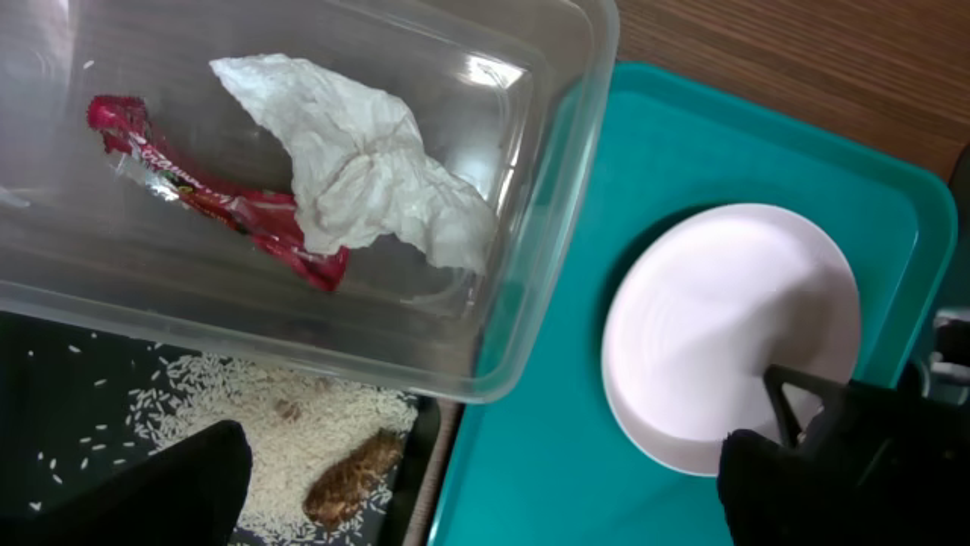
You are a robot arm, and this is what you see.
Input: What planar nudge makes the fingers point straight at the large teal serving tray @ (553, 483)?
(A) left 4.8 cm, up 21.2 cm
(B) left 4.8 cm, down 21.2 cm
(C) right 4.8 cm, down 21.2 cm
(D) right 4.8 cm, up 21.2 cm
Output: (C)
Input: Distance, please: fingertips to the red wrapper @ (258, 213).
(A) 9.7 cm
(B) 20.9 cm
Output: (B)
Input: How far in front of the tool tip does the large teal serving tray sit along the tool axis, ignoring sideways offset?
(A) 8.3 cm
(B) 17.5 cm
Output: (B)
